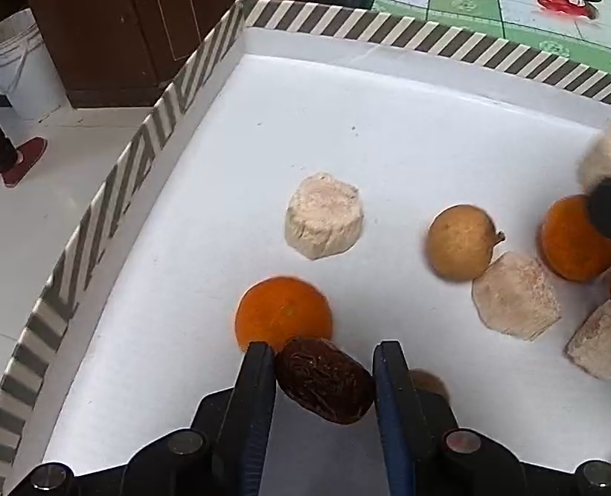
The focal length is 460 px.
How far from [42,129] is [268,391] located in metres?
1.721

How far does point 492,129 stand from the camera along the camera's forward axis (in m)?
0.213

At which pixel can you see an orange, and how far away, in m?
(280,311), 0.134 m

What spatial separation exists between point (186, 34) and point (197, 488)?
147.8 cm

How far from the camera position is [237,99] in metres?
0.221

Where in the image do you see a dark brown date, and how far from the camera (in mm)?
(324, 379), 114 mm

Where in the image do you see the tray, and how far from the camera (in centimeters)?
[166,106], 17.1 centimeters

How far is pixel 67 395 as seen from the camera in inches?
5.41

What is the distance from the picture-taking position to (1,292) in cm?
107.3

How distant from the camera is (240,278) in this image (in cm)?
16.6

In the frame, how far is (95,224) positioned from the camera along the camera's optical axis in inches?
5.52

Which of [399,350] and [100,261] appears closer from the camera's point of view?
[399,350]

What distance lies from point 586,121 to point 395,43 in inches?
4.51

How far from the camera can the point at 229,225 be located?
0.586 ft

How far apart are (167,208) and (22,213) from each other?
1.339m

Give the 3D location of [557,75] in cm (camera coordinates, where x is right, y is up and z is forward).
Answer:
(13.1, 9.0, 20.2)

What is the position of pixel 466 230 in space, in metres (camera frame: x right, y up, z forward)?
(0.055, 0.006, 0.150)

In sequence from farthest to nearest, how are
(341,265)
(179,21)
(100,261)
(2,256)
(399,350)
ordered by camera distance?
(179,21)
(2,256)
(341,265)
(100,261)
(399,350)

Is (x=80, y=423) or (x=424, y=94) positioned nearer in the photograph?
(x=80, y=423)

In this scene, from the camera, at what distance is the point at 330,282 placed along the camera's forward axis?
0.543 feet
